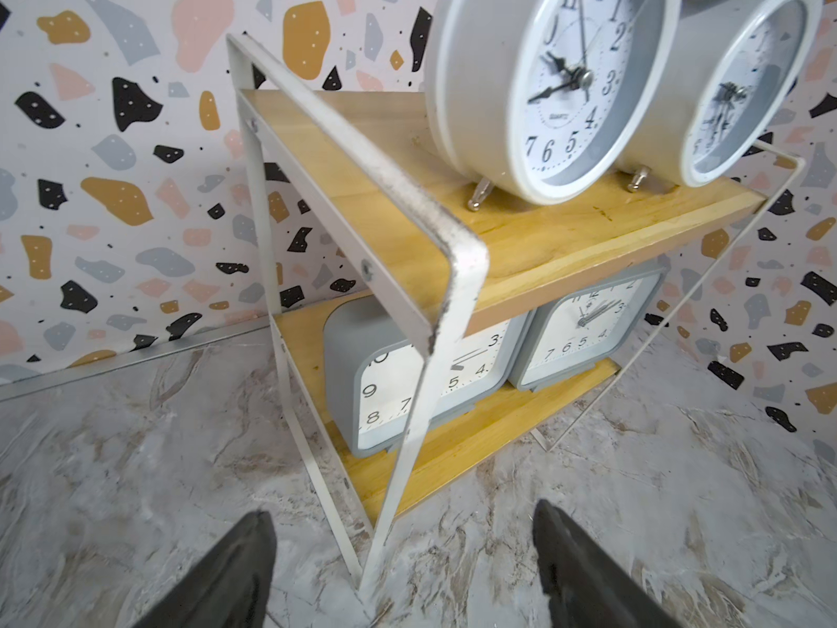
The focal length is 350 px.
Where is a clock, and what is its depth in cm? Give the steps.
Pixel: (555, 116)
Edges: (427, 104), (647, 104)
Size in the image = 647 - 427 = 220 px
Real size ~ 8.9 cm
Depth = focal length * real size / size in the image = 350 * 8.9 / 220 = 14.2 cm
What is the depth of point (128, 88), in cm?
31.6
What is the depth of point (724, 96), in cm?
17.1
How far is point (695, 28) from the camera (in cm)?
15.3
